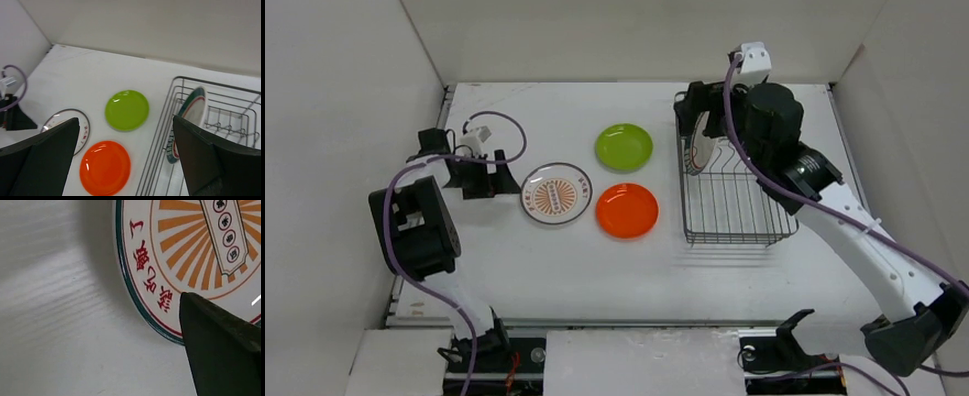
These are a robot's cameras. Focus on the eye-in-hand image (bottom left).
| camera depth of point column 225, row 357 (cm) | 10.4 |
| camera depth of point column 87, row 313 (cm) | 18.9 |
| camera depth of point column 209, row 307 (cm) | 12.7 |
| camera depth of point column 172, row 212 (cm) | 19.4 |
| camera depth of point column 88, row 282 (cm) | 18.3 |
